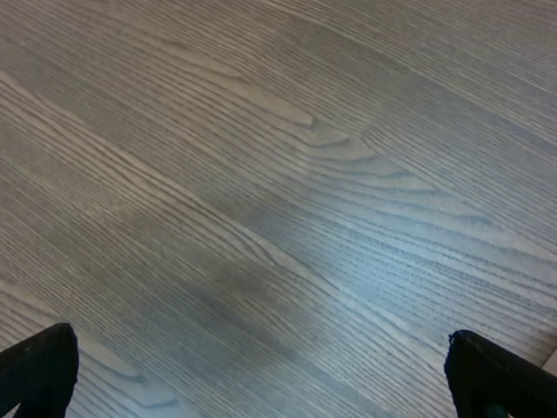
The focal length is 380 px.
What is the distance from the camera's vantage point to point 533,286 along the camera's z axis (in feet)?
1.100

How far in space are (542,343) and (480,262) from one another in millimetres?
83

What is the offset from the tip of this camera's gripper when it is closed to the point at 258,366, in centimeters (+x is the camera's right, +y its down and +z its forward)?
(-1.4, 10.5, 23.6)

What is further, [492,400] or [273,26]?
[273,26]

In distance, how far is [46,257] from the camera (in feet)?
1.145

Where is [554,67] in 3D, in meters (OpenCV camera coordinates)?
(0.261, -0.134, 0.363)

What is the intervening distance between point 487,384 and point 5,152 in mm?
437

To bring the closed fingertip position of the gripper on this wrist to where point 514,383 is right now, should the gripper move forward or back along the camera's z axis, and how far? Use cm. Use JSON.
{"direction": "back", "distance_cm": 2.3}

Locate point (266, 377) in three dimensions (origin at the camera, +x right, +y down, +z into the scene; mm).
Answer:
(-11, 148, 330)

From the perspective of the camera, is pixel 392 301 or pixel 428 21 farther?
pixel 428 21

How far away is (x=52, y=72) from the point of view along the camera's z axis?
37.5 centimetres

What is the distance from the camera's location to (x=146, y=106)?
0.368 meters

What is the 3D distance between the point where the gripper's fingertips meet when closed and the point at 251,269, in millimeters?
250

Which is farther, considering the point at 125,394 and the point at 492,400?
the point at 125,394

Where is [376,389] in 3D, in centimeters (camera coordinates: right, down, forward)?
(8.4, 15.6, 32.6)

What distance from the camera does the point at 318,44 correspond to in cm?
37.3

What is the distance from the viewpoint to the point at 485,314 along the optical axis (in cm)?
33.3

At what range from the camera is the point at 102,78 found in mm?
373

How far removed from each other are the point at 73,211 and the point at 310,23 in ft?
0.973

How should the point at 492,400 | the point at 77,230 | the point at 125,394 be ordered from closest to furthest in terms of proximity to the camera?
the point at 492,400 < the point at 125,394 < the point at 77,230

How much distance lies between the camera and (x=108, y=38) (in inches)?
14.92

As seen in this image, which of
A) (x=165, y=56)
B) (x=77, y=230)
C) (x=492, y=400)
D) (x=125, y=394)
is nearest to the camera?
(x=492, y=400)

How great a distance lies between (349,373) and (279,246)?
0.413 feet

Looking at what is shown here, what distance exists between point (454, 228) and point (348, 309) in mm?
120

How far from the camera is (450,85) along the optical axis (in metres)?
0.363

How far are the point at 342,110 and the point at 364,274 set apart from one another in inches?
6.09

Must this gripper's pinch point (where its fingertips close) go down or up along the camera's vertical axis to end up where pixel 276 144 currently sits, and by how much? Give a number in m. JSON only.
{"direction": "up", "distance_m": 0.095}
